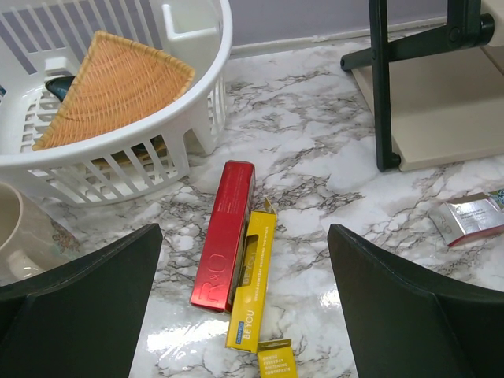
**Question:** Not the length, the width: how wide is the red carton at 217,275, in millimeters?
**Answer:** 43 mm or so.

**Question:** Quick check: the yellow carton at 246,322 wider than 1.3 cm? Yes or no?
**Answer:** Yes.

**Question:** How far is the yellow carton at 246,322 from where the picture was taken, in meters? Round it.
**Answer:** 0.33 m.

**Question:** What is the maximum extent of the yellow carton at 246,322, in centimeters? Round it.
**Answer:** Roughly 18 cm at its longest.

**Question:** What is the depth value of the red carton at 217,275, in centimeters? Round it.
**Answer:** About 34 cm.

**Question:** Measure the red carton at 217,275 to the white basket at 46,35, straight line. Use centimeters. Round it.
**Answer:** The distance is about 47 cm.

